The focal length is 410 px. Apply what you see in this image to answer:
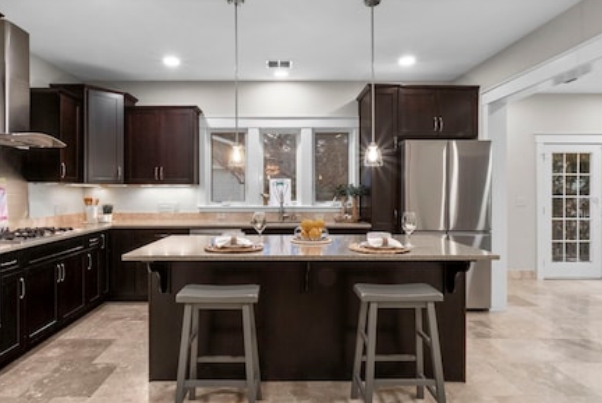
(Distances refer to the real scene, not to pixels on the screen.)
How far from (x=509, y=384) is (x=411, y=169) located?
88.7 inches

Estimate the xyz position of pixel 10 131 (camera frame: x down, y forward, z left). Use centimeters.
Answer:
(-52, 295, 218)

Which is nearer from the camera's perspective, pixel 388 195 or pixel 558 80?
pixel 558 80

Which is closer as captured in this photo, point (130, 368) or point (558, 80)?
point (130, 368)

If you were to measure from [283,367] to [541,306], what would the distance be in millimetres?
3420

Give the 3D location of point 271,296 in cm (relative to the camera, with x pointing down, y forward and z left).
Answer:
(64, 280, 21)

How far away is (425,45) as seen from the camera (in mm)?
4124

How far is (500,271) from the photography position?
4.60m

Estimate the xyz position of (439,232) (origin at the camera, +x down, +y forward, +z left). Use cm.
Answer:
(32, 447, -145)

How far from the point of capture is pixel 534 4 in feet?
10.7

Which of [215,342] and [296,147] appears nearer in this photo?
[215,342]

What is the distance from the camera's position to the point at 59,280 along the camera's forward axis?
141 inches

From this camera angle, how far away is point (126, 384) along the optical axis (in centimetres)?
273

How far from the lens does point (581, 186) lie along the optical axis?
614cm

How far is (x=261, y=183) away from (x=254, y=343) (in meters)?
3.23

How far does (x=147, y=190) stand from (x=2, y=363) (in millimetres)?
2735

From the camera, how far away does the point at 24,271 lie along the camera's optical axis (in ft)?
10.0

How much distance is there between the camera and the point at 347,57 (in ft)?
14.5

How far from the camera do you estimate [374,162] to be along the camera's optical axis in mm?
3249

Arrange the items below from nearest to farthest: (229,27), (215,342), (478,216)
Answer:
(215,342), (229,27), (478,216)

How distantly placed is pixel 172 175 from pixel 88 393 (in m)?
2.87

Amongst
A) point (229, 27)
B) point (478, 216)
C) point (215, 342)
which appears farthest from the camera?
point (478, 216)

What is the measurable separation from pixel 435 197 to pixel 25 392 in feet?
12.8
